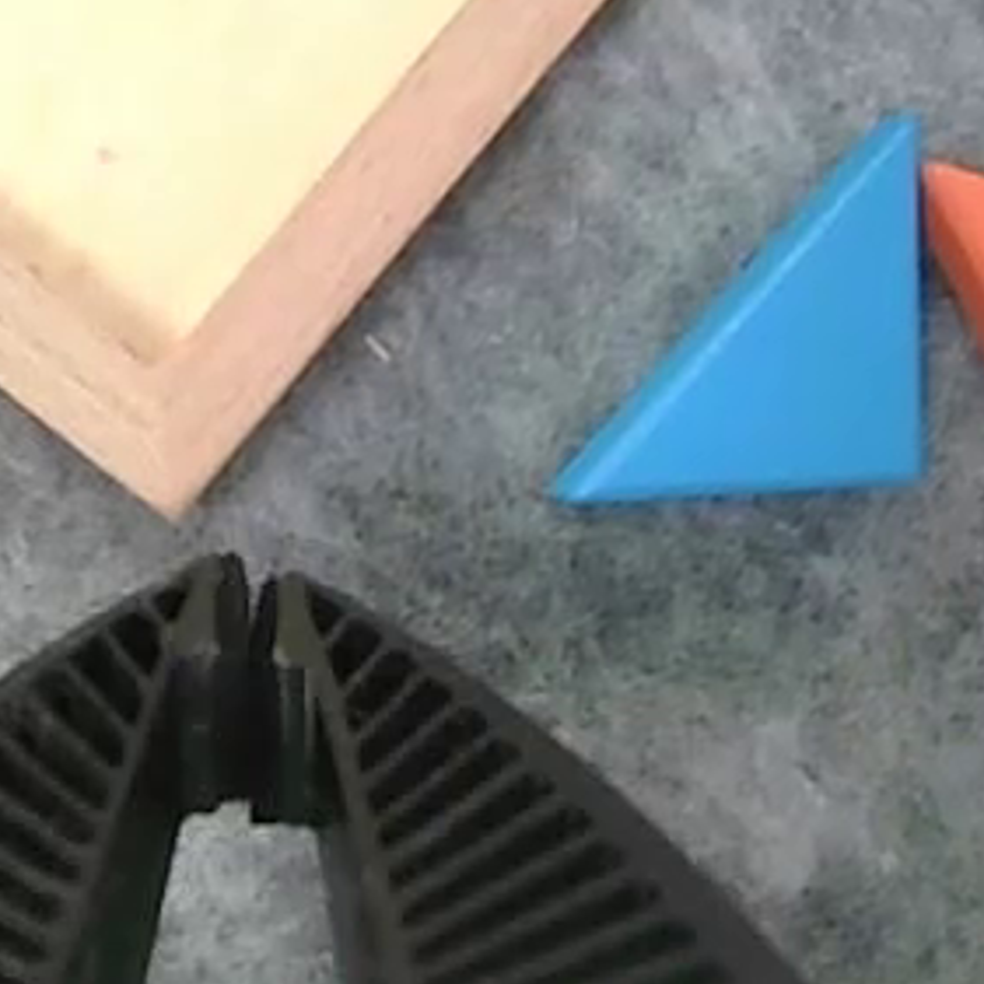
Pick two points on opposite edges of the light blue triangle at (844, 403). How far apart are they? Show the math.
Real size ~ 2.5 cm
Endpoints: (721, 294), (920, 471)
Apparent size = sqrt((920 - 721)**2 + (471 - 294)**2) = 266 px
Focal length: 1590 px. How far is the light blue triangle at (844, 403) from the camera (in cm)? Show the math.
Depth = focal length * real size / apparent size = 1590 * 2.5 / 266 = 14.9 cm
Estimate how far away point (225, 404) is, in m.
0.142
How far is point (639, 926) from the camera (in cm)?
8.8
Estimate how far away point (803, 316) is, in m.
0.149
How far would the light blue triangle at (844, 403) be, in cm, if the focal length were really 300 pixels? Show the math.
Depth = focal length * real size / apparent size = 300 * 2.5 / 266 = 2.8 cm
